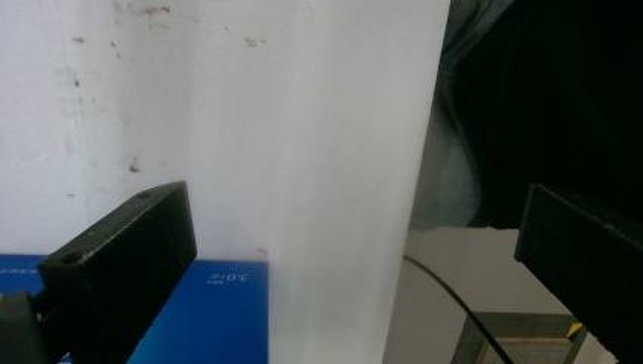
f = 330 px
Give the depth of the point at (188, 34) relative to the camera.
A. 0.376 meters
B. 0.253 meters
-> B.
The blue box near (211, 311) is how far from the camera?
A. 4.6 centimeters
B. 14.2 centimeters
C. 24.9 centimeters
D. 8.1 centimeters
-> C.
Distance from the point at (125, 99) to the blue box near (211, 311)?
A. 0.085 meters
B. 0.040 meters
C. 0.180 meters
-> C.
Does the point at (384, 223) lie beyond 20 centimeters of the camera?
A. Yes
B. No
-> A.
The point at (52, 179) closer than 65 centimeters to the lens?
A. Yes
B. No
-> A.
